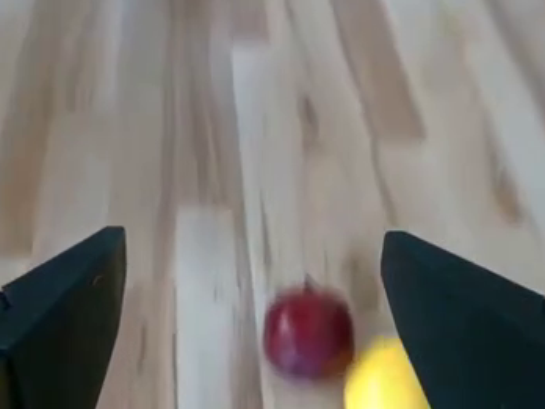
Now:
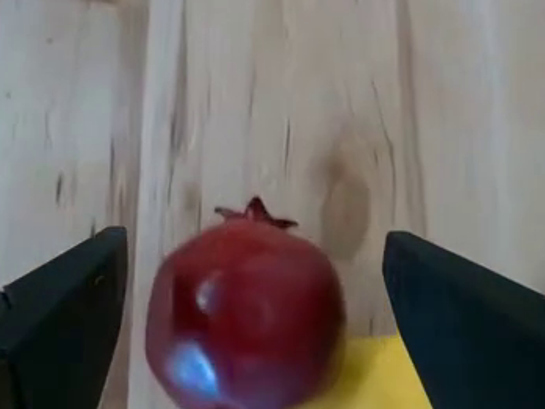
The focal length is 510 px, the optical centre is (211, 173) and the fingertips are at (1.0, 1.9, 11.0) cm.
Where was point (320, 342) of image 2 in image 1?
[340, 339]
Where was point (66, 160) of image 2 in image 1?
[217, 280]
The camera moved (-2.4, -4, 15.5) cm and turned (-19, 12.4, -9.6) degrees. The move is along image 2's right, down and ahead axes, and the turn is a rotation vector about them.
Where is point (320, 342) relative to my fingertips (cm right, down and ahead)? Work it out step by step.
Match in image 1: (340, 339)
Lens distortion: small
Corrected for the turn = (340, 339) rotated by (19, -12.4, 9.6) degrees = (209, 171)
Shift in y = 171 − 342 = -171 px
Pixels from centre = 171 − 173 = -2 px
Depth = (focal length × move down − pixels from centre × move ahead) / shift = (510 × (-4) − (-2) × 15.5) / (-171) = (-2040 − (-31)) / (-171) = -2009 / (-171) = 11.7 cm
Right of the camera = (x − centre x) × depth / focal length = (320 − 211) × 11.7 / 510 = 2.5 cm
Down from the camera = (y − centre y) × depth / focal length = (342 − 173) × 11.7 / 510 = 3.9 cm
From the fingertips = (right, down, depth) − fingertips = (2.5, 3.9, 11.7) − (1.0, 1.9, 11.0) = (1.5, 2.0, 0.7) cm
Would closing now pinch that exact spot? no
